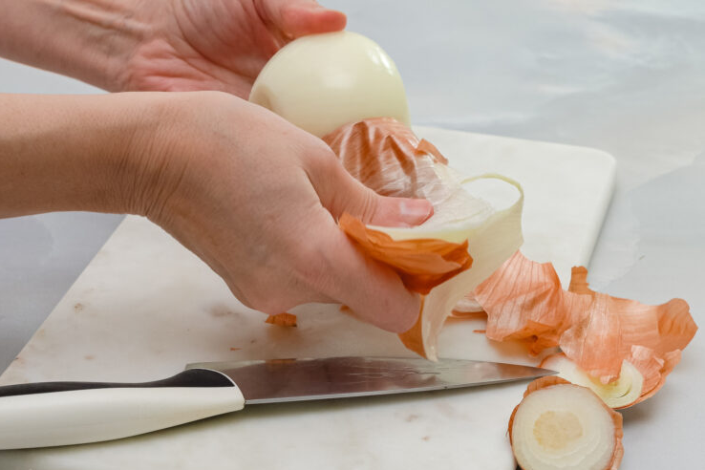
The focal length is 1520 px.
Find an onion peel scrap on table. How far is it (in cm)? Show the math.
Pixel: (585, 322)
Endpoints: (476, 288), (680, 352)
Size in the image = sqrt((680 - 476)^2 + (352 - 288)^2) = 214 px
Real size ≈ 9.2 cm
Depth = focal length * real size / size in the image = 1520 * 9.2 / 214 = 65.3 cm
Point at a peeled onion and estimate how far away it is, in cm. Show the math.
Pixel: (331, 83)
Endpoints: (256, 81), (401, 83)
Size in the image = sqrt((401 - 256)^2 + (83 - 81)^2) = 145 px
Real size ≈ 6.5 cm
Depth = focal length * real size / size in the image = 1520 * 6.5 / 145 = 68.1 cm
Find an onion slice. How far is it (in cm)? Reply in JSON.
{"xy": [565, 436], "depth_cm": 58.7}
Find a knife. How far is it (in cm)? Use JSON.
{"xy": [153, 399], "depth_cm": 59.5}
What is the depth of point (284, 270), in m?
0.62
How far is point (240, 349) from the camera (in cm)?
66.4
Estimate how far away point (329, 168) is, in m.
0.62
